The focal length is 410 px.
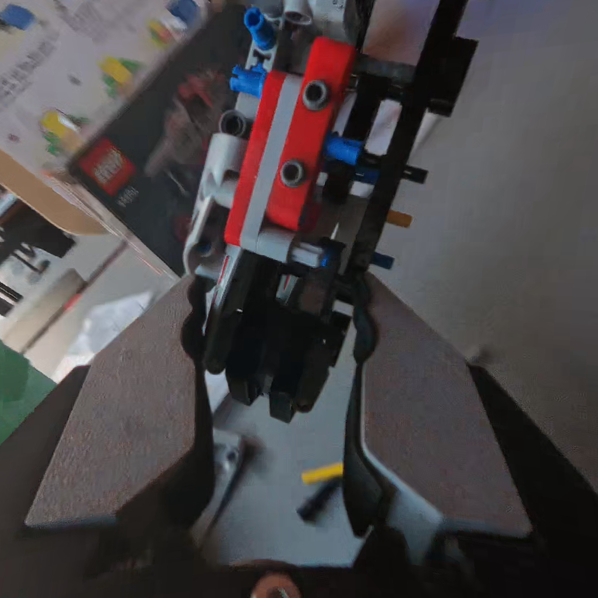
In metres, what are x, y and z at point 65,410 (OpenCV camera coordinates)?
(-0.046, 0.022, 0.078)

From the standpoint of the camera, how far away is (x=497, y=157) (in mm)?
278

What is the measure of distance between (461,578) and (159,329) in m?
0.079

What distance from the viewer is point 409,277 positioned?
25.5cm

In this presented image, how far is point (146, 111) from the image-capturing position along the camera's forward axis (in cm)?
31.2

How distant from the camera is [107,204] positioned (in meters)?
0.306

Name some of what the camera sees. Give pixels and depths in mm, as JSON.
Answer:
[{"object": "lego model", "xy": [302, 142], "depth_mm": 95}]

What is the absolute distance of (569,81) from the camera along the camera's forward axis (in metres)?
0.287

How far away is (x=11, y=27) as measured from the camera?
401mm

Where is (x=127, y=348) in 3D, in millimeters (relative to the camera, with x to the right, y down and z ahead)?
(-41, 12, 94)

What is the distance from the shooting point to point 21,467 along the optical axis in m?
0.066

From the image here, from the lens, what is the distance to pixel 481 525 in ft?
0.203
